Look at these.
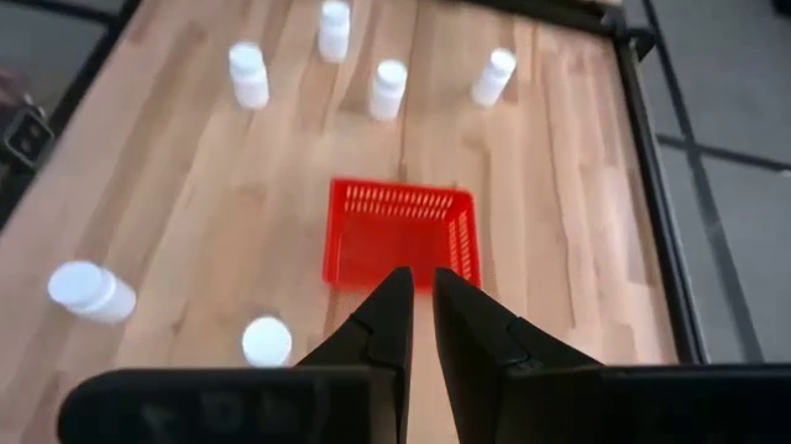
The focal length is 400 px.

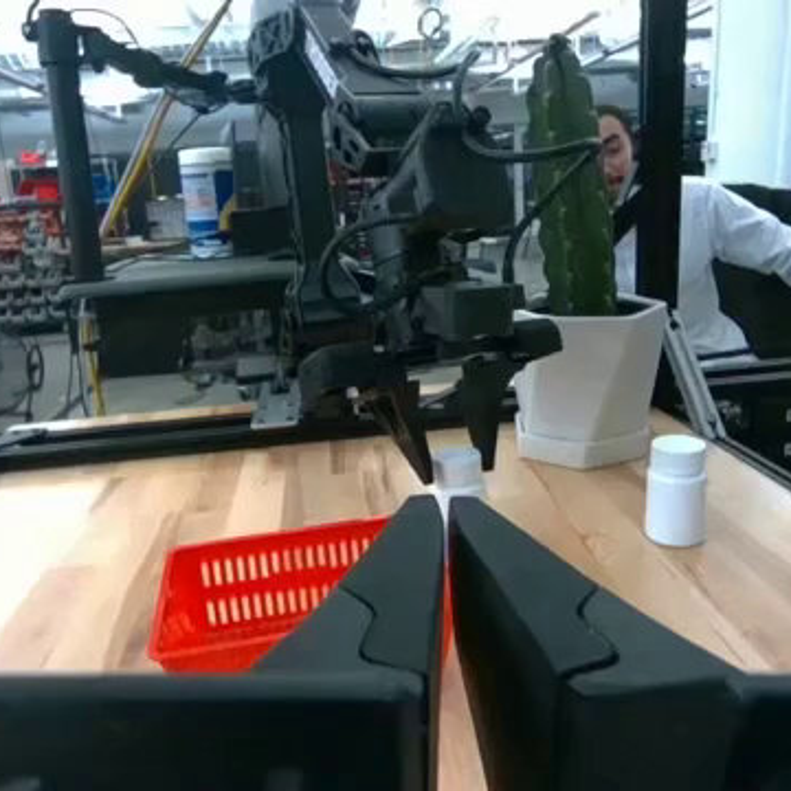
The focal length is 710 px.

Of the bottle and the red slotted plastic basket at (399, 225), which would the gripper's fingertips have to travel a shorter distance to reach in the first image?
red slotted plastic basket
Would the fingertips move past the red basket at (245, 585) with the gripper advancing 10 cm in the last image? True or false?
false
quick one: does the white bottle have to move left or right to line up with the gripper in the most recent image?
left
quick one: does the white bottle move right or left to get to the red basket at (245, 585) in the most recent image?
left
